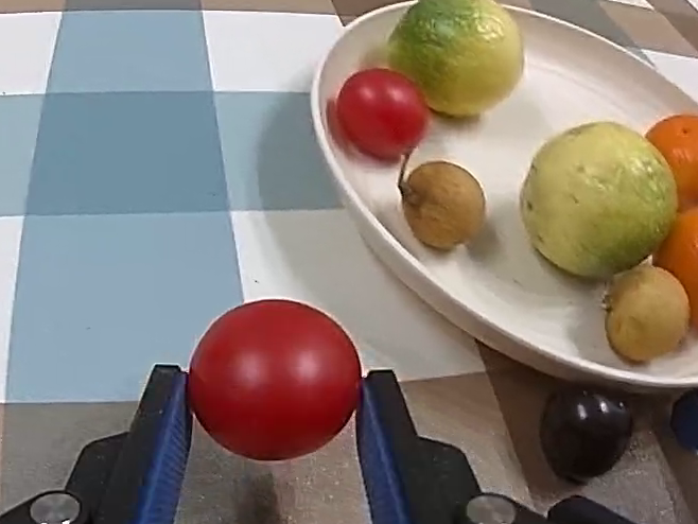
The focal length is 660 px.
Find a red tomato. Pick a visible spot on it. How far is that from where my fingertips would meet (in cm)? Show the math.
Where the fingertips would meet: at (271, 387), depth ≈ 13.1 cm
Red tomato: at (275, 394), depth ≈ 10.8 cm
Forward = object depth - fingertip depth = 10.8 - 13.1 = -2.3 cm
Right of the fingertips ≈ 0.1 cm
Down from the fingertips ≈ -0.5 cm
Distance = √(forward² + right² + down²) = √((-2.3)² + 0.1² + (-0.5)²) = 2.4 cm
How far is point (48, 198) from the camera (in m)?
0.200
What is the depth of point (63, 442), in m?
0.146
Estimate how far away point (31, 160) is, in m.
0.211
